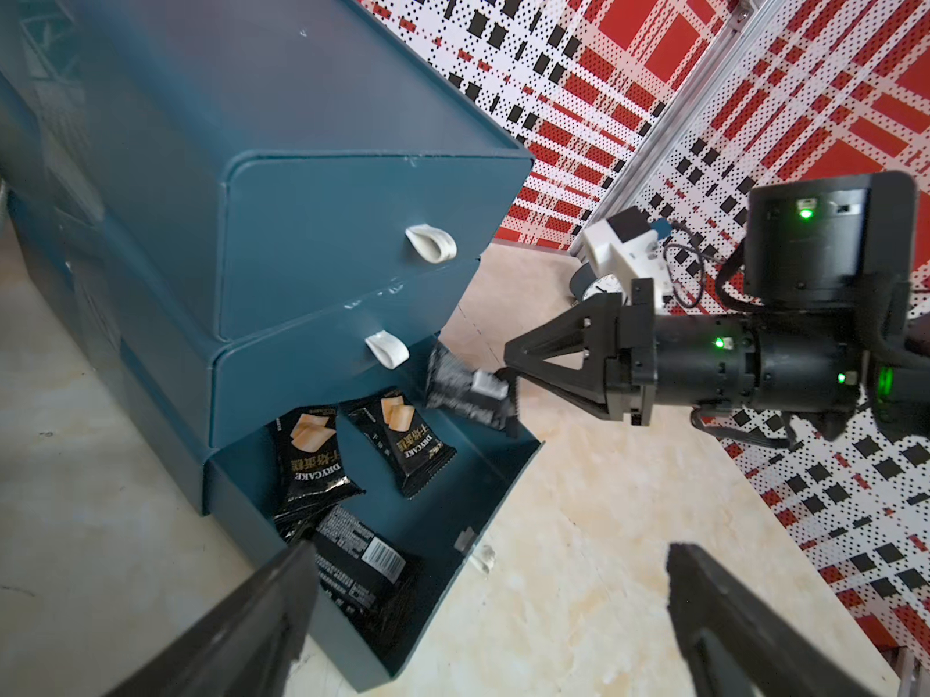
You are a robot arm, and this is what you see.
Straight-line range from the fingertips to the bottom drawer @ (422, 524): 22.1 cm.
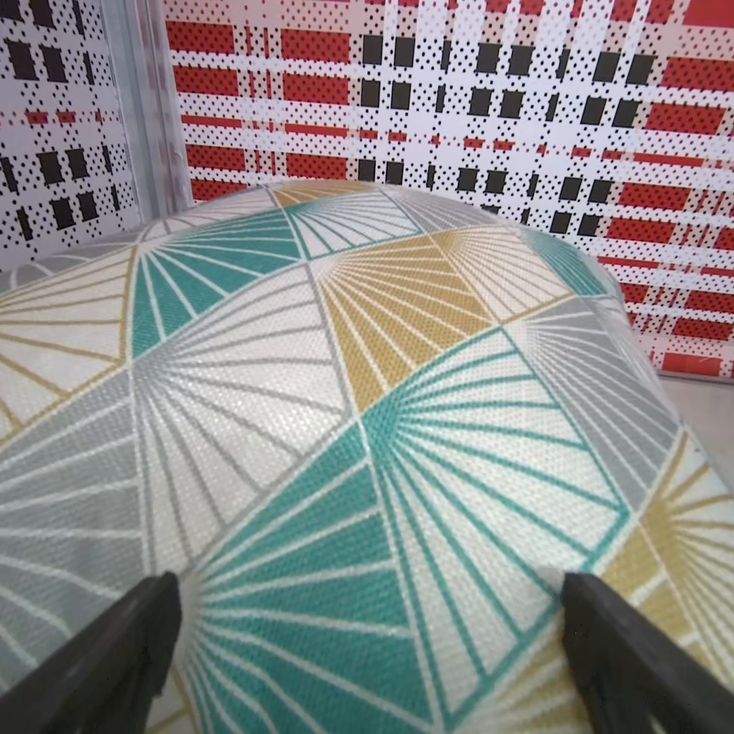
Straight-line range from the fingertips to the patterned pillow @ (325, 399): 5.3 cm.
